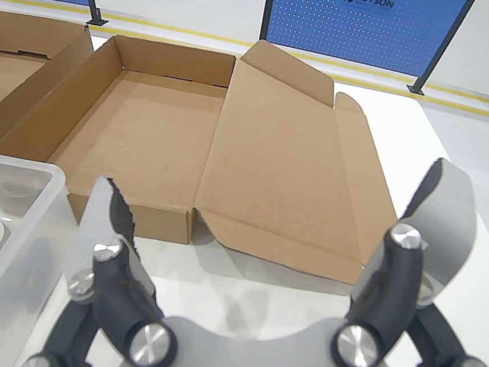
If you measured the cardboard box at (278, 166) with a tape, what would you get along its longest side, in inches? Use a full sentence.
The physical length of the cardboard box at (278, 166) comes to roughly 19.0 in.

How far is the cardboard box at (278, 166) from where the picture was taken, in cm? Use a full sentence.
The z-distance from the camera to the cardboard box at (278, 166) is 34.5 cm.

